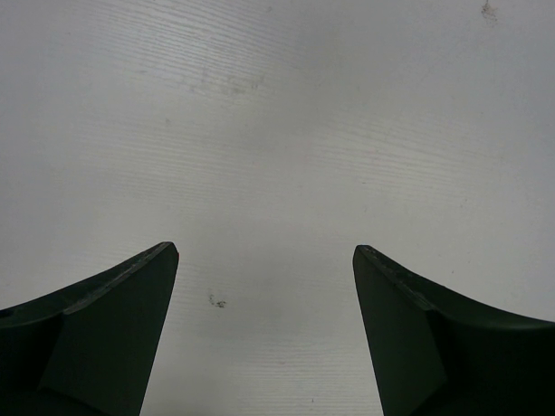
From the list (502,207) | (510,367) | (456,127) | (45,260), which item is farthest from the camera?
(502,207)

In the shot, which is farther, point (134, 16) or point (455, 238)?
point (455, 238)

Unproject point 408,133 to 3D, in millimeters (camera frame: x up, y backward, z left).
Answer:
(68, -319, -119)

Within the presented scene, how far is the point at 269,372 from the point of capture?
0.338 metres

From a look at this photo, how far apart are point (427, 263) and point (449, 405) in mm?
299

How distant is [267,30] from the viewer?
28.3cm

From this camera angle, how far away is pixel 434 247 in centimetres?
34.5

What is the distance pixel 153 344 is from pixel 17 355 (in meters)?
0.067

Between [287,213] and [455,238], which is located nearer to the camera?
[287,213]

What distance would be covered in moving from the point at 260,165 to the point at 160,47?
0.119 meters

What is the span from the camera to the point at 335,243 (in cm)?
32.6

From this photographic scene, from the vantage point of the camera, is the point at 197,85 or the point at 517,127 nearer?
the point at 197,85

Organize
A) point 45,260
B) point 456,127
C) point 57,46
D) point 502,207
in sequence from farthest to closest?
point 502,207, point 456,127, point 45,260, point 57,46

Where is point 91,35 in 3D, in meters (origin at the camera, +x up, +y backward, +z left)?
(0.128, -0.262, 0.138)

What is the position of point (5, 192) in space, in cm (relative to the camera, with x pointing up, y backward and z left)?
(1.2, -27.0, 21.0)

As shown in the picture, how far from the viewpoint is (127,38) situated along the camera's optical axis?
0.266 metres

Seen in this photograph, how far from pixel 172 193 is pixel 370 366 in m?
0.260

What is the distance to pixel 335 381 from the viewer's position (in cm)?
35.3

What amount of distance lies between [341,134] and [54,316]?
0.894ft

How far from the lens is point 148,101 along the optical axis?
0.276m

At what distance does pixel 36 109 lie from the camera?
0.264 metres

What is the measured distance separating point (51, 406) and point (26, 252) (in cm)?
26.0

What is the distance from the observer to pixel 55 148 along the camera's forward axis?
0.888ft
